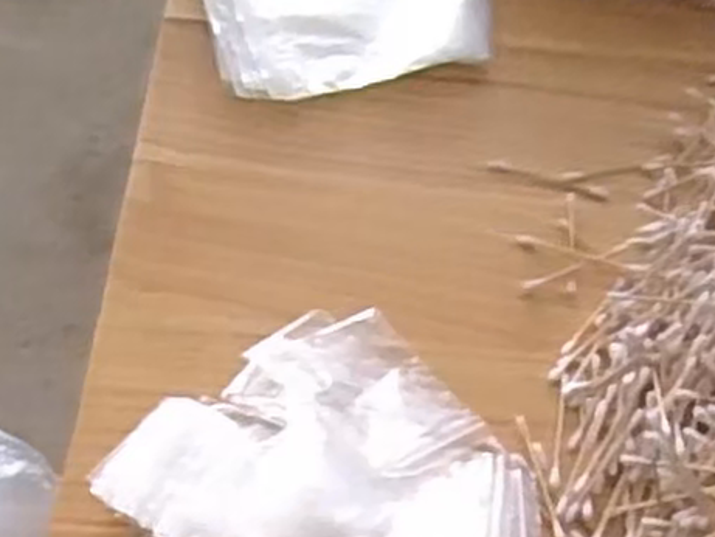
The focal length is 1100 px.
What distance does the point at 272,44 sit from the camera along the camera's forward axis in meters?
0.684

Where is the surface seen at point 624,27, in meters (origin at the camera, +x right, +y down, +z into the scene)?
(0.169, -0.152, 0.737)

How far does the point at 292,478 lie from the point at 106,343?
0.125 meters

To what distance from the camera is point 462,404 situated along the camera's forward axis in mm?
562

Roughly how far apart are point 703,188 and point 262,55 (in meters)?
0.265

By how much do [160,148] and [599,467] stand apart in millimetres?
300

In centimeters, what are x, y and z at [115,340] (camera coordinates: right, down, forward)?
(-12.2, 3.6, 54.7)

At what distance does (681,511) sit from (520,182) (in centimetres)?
22.8

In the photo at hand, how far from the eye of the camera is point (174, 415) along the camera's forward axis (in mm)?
525

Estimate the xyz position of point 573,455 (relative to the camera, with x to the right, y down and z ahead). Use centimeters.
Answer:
(10.5, 9.2, 54.0)

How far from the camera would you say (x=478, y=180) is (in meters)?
0.665

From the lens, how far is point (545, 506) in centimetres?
51.9

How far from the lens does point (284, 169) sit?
65.5cm

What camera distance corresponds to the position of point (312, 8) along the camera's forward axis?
0.709m

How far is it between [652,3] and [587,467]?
355 mm

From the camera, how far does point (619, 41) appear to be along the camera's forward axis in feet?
2.387

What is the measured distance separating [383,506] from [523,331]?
138mm

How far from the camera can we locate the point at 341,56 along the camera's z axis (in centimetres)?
67.3
